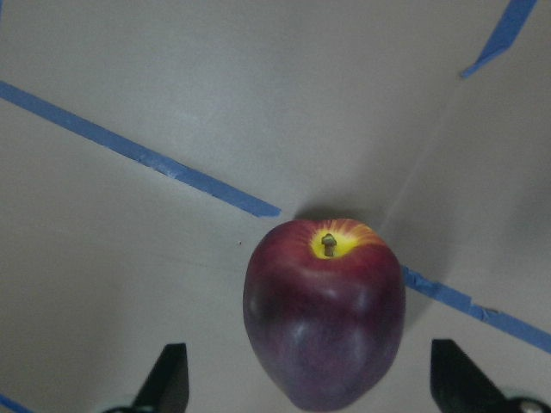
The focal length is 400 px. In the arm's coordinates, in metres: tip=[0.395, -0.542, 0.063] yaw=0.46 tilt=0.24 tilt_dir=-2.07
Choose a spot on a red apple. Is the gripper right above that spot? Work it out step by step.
Red apple: pixel (324, 294)
Spot straight below the gripper: (306, 350)
Gap right in the picture ≈ 0.007 m
Gap up in the picture ≈ 0.022 m
Picture right, in the arm's axes = (cos(yaw), sin(yaw)) = (cos(0.46), sin(0.46)) = (0.896, 0.444)
Picture up, in the arm's axes = (-sin(yaw), cos(yaw)) = (-0.444, 0.896)
Move = gap right × picture right + gap up × picture up = 0.007 × (0.896, 0.444) + 0.022 × (-0.444, 0.896) = (-0.003, 0.023) m
New position = tip + move = (0.395, -0.542) + (-0.003, 0.023) = (0.392, -0.519) m
Distance to move = √((-0.003)² + 0.023²) = 0.023 m
Lined up (within 0.02 m)? 0.023 ≥ 0.02, so no
